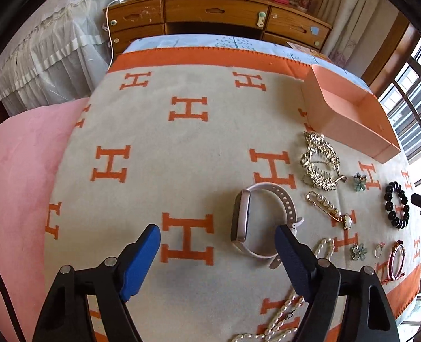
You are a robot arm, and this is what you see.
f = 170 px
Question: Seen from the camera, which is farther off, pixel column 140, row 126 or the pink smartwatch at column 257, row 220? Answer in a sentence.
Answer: That would be pixel column 140, row 126.

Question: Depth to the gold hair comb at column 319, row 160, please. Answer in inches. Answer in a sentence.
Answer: It's about 7.1 inches away.

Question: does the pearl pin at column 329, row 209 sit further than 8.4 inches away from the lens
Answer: No

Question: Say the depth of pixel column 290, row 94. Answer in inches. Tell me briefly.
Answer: Looks like 8.9 inches.

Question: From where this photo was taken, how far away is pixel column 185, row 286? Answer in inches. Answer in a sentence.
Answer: The camera is 4.8 inches from pixel column 185, row 286.

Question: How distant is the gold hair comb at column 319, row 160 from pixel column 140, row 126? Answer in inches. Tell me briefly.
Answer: approx 8.5 inches

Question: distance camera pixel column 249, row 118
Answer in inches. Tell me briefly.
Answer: 7.8 inches or so.

